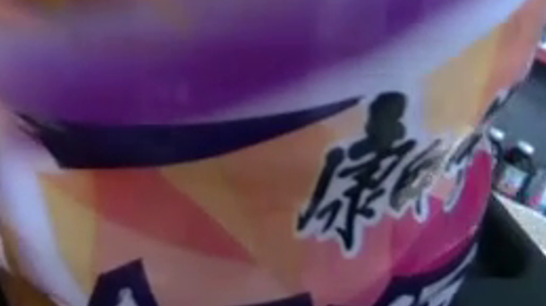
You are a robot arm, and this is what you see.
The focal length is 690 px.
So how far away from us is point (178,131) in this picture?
Around 0.060 meters.

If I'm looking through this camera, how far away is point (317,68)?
Around 0.059 meters.

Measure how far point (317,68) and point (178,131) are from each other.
Around 0.013 meters.

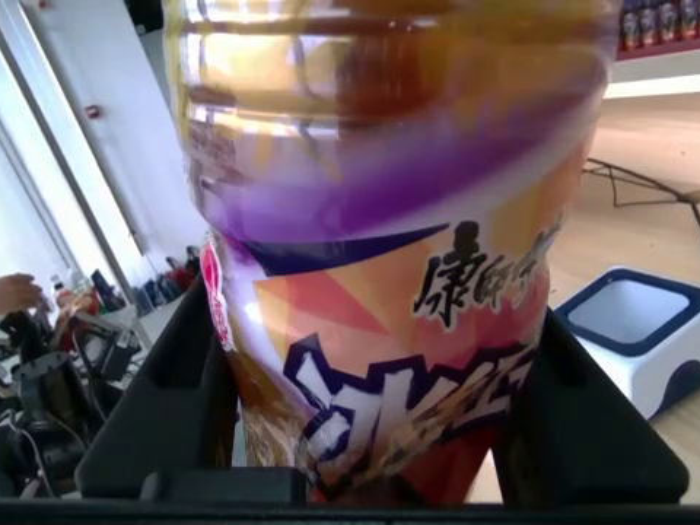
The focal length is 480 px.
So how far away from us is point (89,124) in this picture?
Around 2.847 meters.

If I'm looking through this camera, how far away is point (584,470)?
Around 0.068 meters.

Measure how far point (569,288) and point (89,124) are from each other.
Around 3.094 meters.

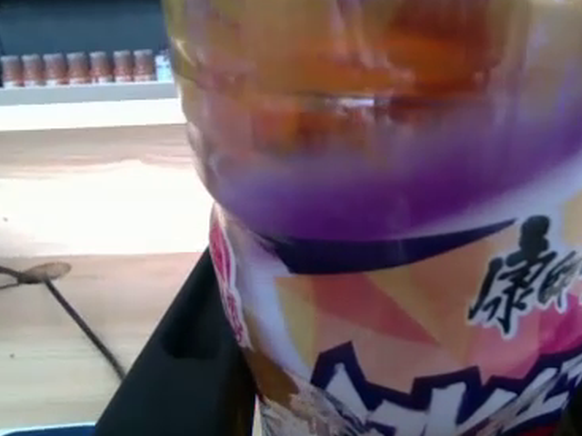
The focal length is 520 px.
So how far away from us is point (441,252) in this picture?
Around 0.060 meters.

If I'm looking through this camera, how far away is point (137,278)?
Around 0.518 meters.

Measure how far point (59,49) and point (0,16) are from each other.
Around 0.204 meters.

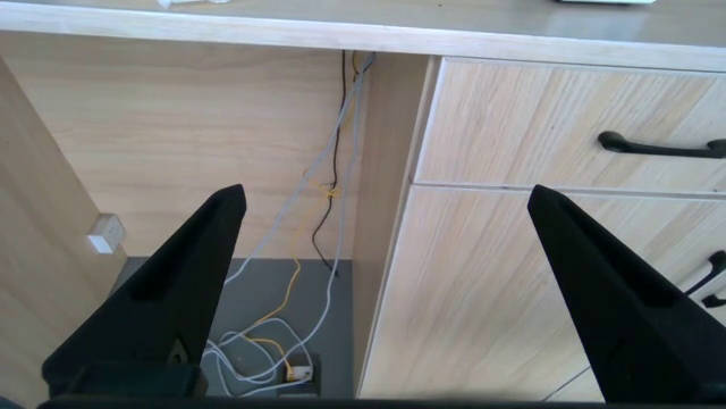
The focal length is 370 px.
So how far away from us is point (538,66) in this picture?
Around 0.287 meters.

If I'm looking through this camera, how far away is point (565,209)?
Around 0.113 meters.

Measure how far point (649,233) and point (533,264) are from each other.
Around 0.157 meters.

